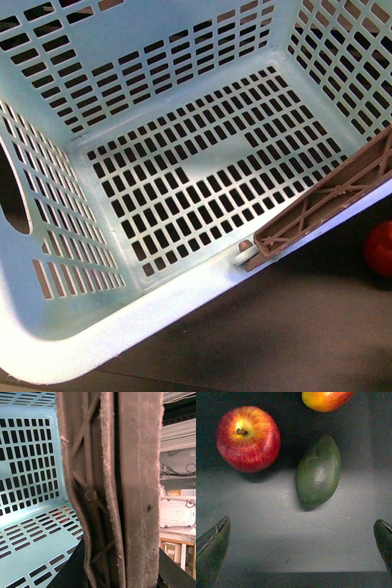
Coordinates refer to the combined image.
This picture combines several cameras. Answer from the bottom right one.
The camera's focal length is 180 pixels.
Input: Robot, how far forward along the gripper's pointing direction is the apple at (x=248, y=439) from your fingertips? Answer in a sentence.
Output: The axial distance from the jaws to the apple at (x=248, y=439) is 0.12 meters.
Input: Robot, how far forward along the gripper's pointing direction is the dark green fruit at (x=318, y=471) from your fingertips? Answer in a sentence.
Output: The axial distance from the jaws to the dark green fruit at (x=318, y=471) is 0.11 meters.
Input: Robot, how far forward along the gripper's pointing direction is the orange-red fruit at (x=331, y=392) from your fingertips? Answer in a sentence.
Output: The axial distance from the jaws to the orange-red fruit at (x=331, y=392) is 0.18 meters.
